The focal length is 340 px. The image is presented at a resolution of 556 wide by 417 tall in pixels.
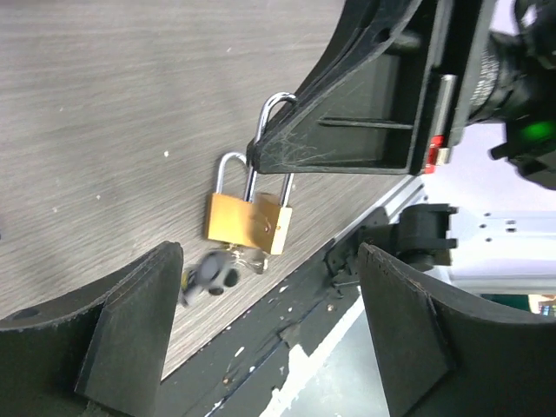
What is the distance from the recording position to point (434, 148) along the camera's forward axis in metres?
0.17

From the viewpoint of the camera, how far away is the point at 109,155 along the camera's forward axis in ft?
1.00

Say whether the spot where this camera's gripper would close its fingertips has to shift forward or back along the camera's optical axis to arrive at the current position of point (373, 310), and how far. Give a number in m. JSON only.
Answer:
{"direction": "back", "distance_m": 0.021}

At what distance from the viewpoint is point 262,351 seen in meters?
0.39

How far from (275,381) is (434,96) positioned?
0.35 m

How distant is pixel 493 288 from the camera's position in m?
0.74

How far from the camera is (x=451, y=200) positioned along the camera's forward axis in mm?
759

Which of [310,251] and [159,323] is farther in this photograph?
[310,251]

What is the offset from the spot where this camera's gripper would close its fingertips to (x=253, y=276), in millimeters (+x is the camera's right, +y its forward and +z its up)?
(-26, 248, -59)

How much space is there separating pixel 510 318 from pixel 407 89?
0.12 metres

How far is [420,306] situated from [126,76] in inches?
13.36

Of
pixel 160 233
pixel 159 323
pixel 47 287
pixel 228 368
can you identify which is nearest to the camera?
pixel 159 323

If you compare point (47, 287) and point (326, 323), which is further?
point (326, 323)

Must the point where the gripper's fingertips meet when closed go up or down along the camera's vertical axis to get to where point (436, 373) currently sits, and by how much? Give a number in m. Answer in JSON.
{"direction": "down", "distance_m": 0.020}

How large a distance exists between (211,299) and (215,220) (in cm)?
8.2

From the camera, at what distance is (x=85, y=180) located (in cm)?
28.7

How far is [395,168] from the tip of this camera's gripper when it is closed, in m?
0.07

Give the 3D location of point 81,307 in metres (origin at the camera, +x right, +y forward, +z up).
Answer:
(-0.046, 0.078, -0.022)

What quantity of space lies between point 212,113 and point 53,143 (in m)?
0.17

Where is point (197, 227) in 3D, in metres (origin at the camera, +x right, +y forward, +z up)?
(-0.085, 0.356, -0.018)

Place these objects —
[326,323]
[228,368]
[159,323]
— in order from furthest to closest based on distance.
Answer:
[326,323] → [228,368] → [159,323]

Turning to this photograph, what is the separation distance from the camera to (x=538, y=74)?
0.20 metres

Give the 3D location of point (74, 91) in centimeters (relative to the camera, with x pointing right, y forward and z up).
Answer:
(-17.7, 29.2, 10.3)

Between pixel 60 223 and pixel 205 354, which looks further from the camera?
pixel 205 354

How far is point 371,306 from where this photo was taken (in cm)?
13.0

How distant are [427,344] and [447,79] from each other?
4.84 inches

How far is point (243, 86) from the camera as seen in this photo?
43.3 centimetres
